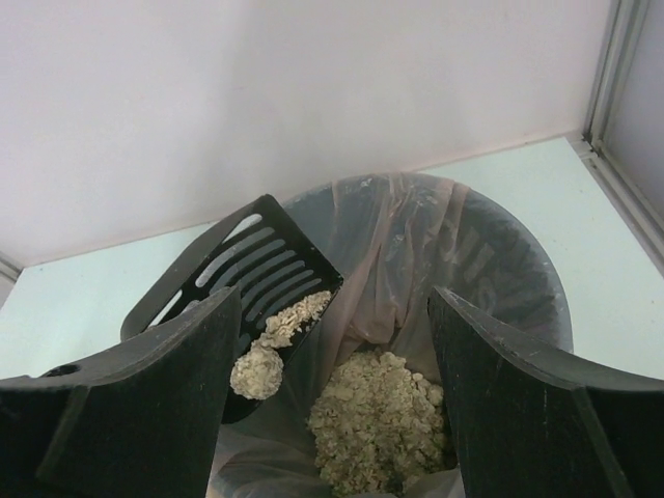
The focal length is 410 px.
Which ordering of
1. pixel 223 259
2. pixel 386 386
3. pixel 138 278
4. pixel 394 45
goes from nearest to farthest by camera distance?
pixel 223 259, pixel 386 386, pixel 394 45, pixel 138 278

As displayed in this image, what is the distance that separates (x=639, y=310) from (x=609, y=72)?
0.360 meters

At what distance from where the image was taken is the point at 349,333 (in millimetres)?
395

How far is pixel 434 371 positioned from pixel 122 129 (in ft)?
1.914

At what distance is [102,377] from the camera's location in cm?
6.9

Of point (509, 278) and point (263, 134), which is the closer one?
point (509, 278)

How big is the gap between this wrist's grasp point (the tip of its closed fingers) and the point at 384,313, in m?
0.224

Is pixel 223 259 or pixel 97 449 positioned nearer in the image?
pixel 97 449

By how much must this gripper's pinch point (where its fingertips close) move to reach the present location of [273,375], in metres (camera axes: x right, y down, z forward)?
(-0.036, 0.057, 0.092)

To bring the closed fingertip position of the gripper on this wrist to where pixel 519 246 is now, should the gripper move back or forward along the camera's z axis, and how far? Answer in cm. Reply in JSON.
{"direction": "forward", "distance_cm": 10.2}

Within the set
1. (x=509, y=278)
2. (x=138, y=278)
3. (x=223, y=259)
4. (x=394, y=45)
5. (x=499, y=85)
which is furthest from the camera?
(x=138, y=278)

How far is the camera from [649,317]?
1.489ft

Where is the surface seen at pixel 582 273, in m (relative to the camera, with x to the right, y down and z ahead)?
(0.311, 0.027, 0.508)

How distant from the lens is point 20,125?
622 mm

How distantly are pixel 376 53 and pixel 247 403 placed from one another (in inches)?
19.86

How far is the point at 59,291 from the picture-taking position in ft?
2.570

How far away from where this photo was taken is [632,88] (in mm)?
577

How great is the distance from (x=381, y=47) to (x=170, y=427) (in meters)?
0.579

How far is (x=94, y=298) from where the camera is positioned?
741 mm

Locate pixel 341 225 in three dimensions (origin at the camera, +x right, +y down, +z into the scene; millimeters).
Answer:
(4, -21, 328)

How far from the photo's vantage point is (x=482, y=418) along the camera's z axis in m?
0.096

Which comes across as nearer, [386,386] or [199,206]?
[386,386]

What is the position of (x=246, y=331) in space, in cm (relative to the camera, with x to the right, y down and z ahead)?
(-5.3, 4.7, 23.9)

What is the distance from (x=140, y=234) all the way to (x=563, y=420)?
0.869m

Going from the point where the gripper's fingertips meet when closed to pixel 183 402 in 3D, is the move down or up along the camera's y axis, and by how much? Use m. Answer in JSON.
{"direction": "down", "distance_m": 0.018}

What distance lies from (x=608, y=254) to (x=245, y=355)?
491 mm

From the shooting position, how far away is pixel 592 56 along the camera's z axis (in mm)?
584
